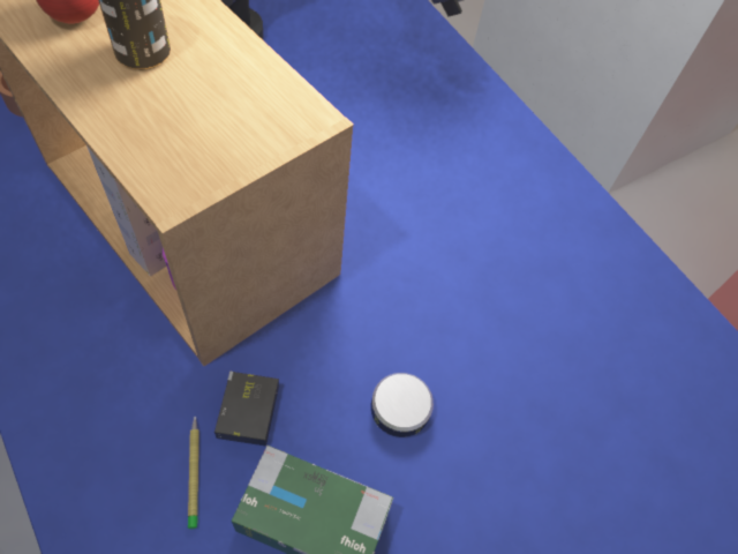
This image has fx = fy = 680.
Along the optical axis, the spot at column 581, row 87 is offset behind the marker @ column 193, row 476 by 106 centimetres.
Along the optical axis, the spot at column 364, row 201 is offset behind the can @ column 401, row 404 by 22 centimetres.
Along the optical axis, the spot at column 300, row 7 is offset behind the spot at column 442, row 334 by 37 centimetres.
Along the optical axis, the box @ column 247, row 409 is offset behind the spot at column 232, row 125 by 14 centimetres.
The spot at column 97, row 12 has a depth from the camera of 86 centimetres.
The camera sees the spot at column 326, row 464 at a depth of 92 centimetres.
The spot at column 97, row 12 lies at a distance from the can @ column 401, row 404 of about 64 centimetres.
